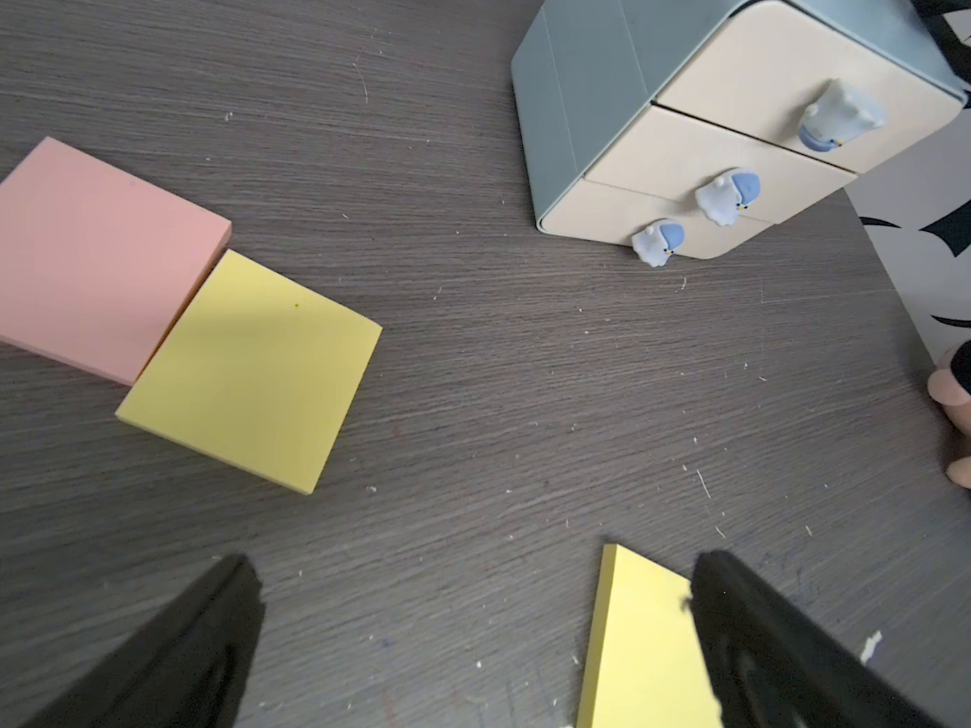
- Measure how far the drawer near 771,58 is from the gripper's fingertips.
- The drawer near 771,58 sits 9.1 inches from the gripper's fingertips.
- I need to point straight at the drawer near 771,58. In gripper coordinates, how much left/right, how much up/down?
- In the tool frame, pointing the fingers straight at the drawer near 771,58 calls for a shift of 5.2 inches right and 3.6 inches up.
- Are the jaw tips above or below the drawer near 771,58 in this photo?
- The jaw tips appear below the drawer near 771,58 in the photo.
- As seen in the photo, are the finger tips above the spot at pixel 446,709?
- Yes.
